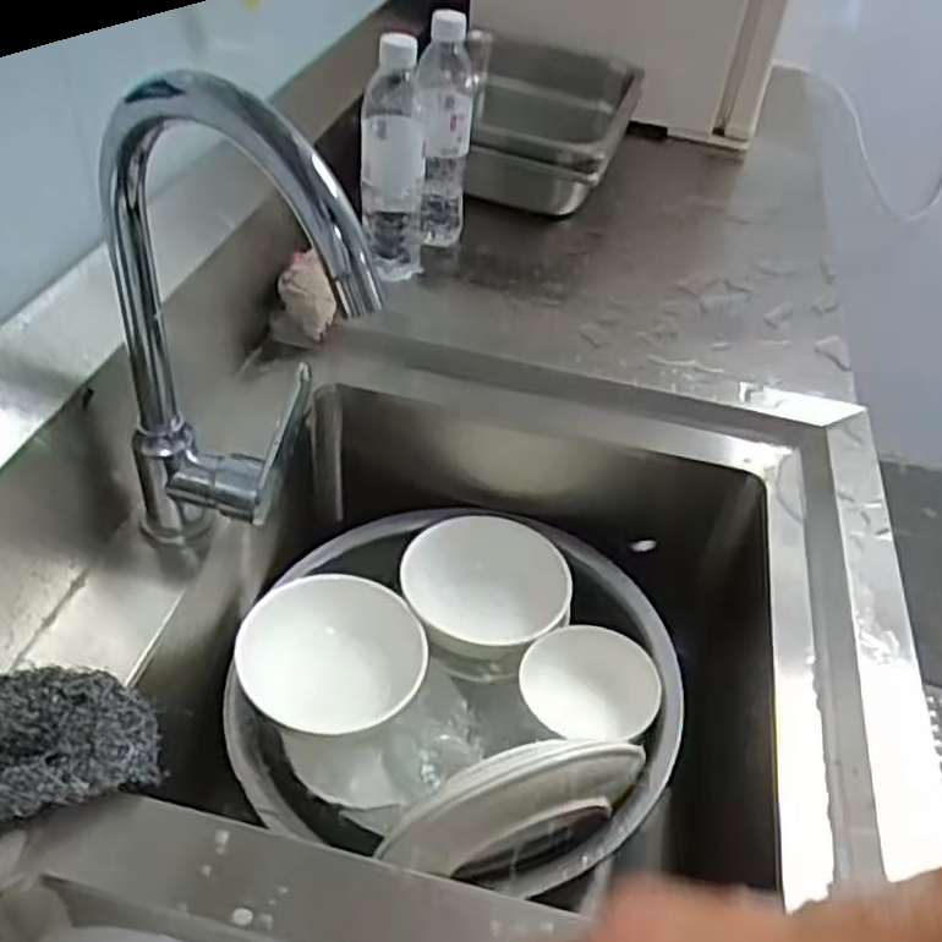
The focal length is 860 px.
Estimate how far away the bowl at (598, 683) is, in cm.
71.7
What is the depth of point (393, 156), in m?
0.780
